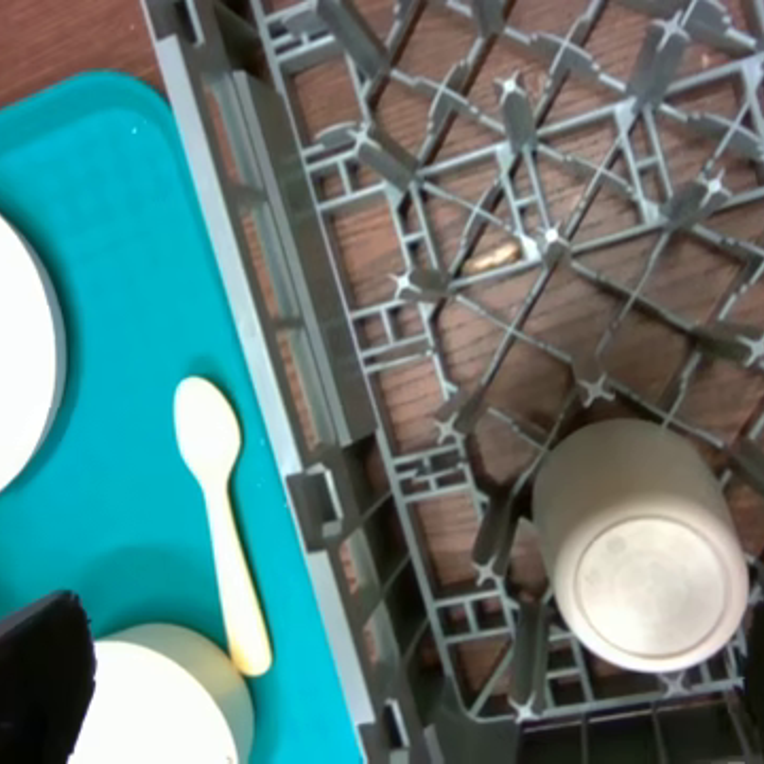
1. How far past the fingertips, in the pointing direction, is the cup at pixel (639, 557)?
0.091 m
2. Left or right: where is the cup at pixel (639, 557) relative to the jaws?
right
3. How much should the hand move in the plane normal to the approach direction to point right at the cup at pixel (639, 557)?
0.065 m to the right, then 0.060 m down
